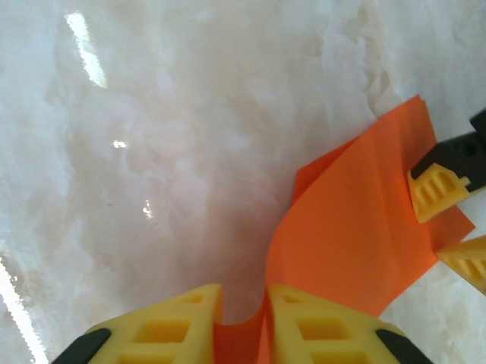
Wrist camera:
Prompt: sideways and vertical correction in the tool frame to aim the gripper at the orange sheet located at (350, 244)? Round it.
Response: Right: 5 cm; down: 2 cm

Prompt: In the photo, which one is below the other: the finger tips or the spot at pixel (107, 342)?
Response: The spot at pixel (107, 342)

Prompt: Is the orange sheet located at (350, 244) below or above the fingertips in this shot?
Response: Above

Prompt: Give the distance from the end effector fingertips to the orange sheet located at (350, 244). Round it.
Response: Approx. 8 cm

